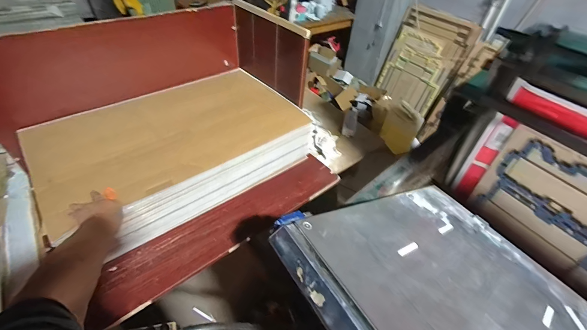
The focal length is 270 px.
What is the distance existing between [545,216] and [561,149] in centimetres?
21.4

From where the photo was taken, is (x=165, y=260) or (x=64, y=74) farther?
(x=64, y=74)

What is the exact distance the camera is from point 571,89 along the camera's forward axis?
0.631 meters

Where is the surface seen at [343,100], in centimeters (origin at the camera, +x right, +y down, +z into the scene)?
(47.0, -60.2, 255.9)

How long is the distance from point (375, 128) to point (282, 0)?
1.257m

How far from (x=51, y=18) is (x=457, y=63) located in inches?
105.47

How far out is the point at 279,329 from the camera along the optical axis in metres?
1.296

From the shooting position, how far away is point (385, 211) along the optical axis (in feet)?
2.411

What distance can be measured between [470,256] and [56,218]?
1.086m

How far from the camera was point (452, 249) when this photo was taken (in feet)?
2.330

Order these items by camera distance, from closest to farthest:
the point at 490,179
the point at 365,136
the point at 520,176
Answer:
1. the point at 520,176
2. the point at 490,179
3. the point at 365,136

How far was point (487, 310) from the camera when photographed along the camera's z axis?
1.835ft

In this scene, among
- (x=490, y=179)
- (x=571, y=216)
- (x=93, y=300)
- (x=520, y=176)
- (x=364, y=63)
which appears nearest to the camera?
(x=93, y=300)

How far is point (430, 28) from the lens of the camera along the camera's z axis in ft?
7.147

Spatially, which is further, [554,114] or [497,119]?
[497,119]

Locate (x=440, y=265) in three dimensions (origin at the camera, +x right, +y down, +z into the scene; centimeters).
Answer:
(33.1, 22.6, 61.6)

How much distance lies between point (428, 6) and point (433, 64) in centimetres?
42.9

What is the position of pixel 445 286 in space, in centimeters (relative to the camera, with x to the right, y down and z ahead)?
(31.1, 24.9, 56.2)

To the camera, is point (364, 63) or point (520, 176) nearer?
point (520, 176)

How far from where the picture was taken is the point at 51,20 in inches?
59.80

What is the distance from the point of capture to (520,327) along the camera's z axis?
0.567m

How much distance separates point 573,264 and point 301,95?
0.935 metres

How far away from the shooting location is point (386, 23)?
2.376 m
